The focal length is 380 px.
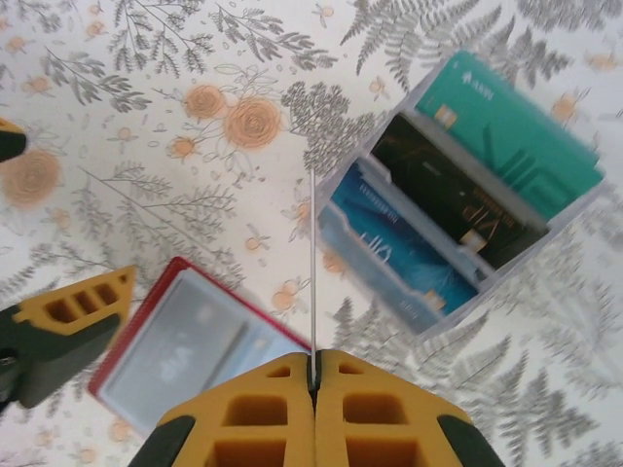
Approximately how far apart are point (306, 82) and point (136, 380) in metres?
0.23

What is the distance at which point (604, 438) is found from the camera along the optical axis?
0.702ft

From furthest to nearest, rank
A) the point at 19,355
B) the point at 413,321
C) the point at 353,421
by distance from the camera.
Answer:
the point at 413,321 > the point at 19,355 > the point at 353,421

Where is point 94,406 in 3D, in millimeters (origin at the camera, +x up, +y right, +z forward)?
(-113, -142, 248)

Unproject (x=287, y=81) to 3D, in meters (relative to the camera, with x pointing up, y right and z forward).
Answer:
(0.111, -0.018, 0.281)

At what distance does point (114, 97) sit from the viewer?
294 mm

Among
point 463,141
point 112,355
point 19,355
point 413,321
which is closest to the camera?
point 19,355

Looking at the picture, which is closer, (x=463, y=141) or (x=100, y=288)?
(x=100, y=288)

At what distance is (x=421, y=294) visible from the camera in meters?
0.21

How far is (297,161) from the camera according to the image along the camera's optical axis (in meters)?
0.27

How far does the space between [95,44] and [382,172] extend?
264mm

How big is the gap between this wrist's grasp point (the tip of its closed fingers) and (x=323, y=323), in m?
0.15

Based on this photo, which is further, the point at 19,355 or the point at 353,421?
the point at 19,355

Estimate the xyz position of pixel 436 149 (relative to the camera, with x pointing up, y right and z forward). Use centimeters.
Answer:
(4.2, 6.3, 19.4)

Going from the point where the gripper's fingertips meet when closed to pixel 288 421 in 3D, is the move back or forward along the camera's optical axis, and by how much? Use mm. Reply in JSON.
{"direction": "back", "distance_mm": 31}

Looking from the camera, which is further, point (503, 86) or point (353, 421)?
point (503, 86)

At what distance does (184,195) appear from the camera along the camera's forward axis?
0.27 m

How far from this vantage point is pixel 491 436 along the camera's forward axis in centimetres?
22.0

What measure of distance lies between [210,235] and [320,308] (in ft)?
0.29

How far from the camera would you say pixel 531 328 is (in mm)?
229

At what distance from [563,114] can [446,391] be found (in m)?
0.20

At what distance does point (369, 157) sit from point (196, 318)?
0.15 metres

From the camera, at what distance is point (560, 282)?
9.17 inches

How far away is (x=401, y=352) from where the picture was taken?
23.5cm

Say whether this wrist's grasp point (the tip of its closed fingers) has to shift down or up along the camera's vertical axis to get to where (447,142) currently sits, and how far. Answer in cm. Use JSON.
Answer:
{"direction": "up", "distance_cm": 8.0}

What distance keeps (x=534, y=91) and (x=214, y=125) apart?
22.5 cm

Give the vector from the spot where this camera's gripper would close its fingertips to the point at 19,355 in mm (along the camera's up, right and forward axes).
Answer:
(-7, -100, 35)
